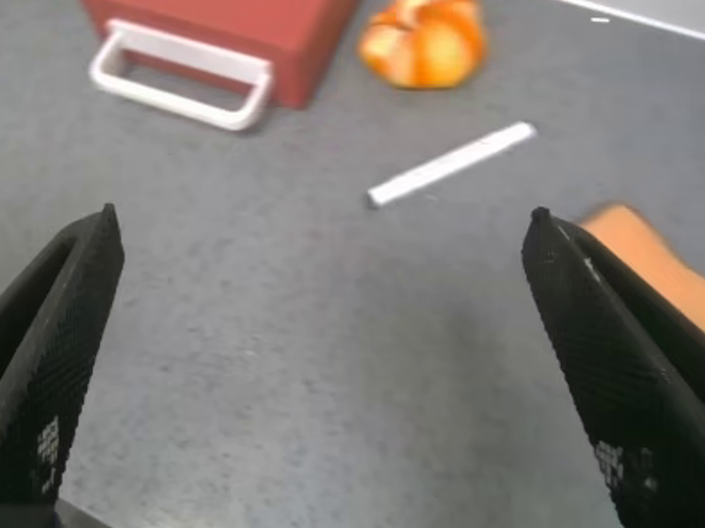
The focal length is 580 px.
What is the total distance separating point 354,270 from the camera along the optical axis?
1.466 ft

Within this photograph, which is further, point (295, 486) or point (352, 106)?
point (352, 106)

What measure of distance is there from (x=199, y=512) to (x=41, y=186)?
0.298 meters

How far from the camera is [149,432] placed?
0.397 meters

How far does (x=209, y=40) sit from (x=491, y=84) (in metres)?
0.242

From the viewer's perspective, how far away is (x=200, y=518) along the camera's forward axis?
0.378 metres

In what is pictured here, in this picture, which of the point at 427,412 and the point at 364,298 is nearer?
the point at 427,412

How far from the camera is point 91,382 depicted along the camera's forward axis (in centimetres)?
40.7

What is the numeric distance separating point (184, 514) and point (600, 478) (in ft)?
0.896

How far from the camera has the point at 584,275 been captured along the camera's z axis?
4.17 inches

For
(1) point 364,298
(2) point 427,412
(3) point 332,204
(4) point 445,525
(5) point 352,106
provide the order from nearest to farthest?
(4) point 445,525
(2) point 427,412
(1) point 364,298
(3) point 332,204
(5) point 352,106

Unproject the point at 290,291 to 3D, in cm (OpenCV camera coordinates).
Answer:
(-4.8, 2.1, 43.8)

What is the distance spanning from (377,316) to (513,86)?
238mm

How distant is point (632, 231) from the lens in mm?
442

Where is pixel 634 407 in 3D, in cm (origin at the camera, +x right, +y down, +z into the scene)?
(4.0, 2.1, 9.0)

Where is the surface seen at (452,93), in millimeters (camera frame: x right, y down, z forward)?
(84, -147, 509)

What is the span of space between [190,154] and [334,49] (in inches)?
6.37

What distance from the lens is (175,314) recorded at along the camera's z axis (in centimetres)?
42.9

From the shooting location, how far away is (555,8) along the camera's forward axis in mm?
547

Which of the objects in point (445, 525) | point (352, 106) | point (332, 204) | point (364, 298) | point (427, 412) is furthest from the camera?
point (352, 106)

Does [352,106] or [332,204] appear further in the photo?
[352,106]

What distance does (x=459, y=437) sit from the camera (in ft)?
1.327

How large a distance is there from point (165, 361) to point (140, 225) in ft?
0.380
